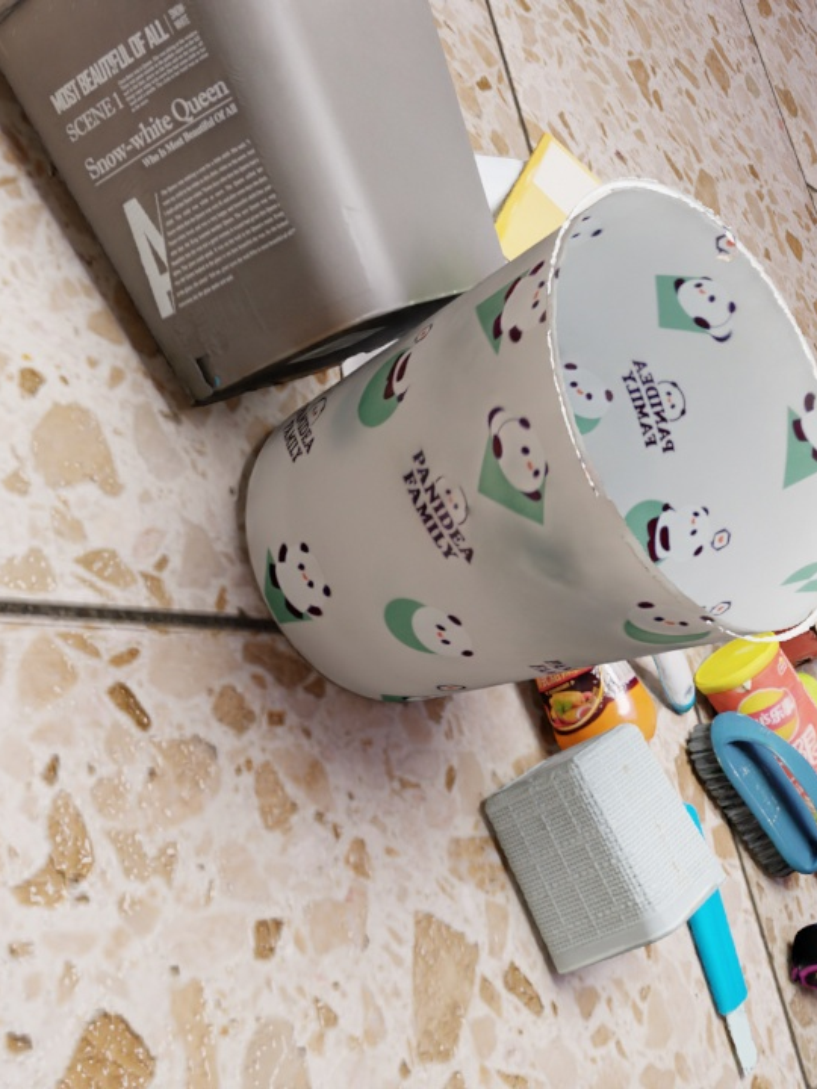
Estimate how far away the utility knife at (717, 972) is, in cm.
93.7
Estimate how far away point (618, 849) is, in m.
0.78
